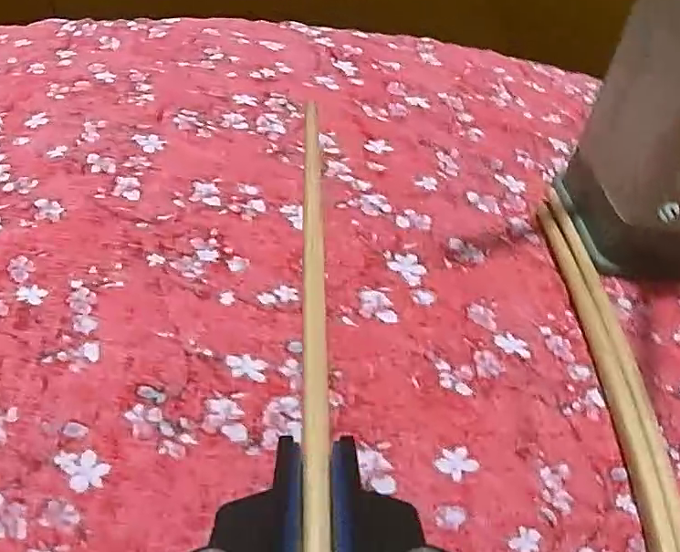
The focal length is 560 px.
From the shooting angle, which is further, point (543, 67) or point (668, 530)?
point (543, 67)

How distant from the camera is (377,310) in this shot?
163mm

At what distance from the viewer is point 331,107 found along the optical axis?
237 mm

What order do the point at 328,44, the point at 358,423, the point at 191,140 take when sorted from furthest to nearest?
1. the point at 328,44
2. the point at 191,140
3. the point at 358,423

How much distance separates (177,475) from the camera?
12.0 cm

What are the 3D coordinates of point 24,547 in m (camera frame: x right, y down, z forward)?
(-0.071, 0.060, 0.100)

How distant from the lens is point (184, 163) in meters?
0.198

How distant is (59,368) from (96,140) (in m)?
0.107

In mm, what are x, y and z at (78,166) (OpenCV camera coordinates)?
(-97, -42, 191)

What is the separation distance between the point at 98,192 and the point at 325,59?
0.455ft

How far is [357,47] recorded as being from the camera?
0.924ft

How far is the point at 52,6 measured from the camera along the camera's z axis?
3.629 ft

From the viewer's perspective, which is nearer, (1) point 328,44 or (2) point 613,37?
(1) point 328,44

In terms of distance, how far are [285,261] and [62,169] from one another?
0.095m

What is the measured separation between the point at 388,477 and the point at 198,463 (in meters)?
0.045

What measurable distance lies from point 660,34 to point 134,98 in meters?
0.206

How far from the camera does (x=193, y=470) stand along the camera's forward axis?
4.80 inches

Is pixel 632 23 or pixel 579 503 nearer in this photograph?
pixel 579 503

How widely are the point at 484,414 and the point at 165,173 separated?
0.440 feet

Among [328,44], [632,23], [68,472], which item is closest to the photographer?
[68,472]

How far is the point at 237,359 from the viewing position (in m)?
0.145

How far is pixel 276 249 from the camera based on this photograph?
6.87 inches

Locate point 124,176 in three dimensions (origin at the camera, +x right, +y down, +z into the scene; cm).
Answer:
(-7.7, -3.7, 18.9)
